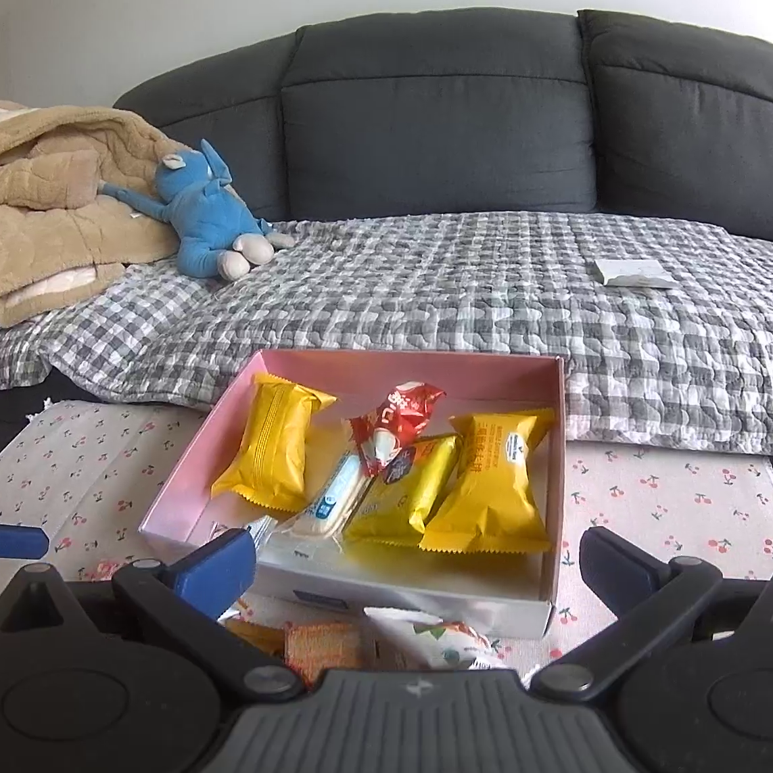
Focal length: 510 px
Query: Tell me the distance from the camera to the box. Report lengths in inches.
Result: Around 15.1 in.
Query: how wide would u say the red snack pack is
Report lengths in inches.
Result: Around 1.2 in.
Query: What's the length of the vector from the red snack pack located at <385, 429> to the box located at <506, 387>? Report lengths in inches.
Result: Around 4.5 in.
